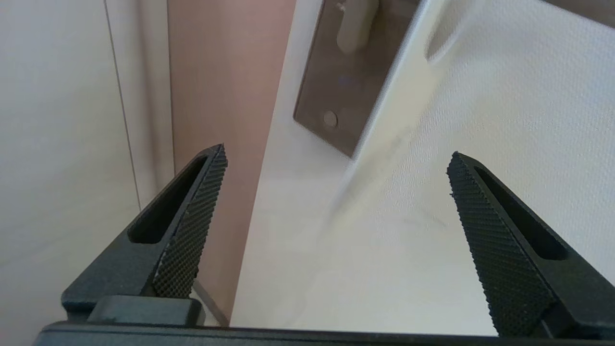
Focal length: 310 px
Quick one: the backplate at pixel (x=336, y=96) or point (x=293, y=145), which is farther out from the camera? Point (x=293, y=145)
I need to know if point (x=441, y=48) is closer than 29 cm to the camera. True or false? True
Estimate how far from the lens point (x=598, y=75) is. 13.9 cm
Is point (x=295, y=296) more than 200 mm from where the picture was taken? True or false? True
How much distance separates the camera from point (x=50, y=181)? 47.6 cm
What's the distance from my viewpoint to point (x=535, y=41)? 14.8 cm
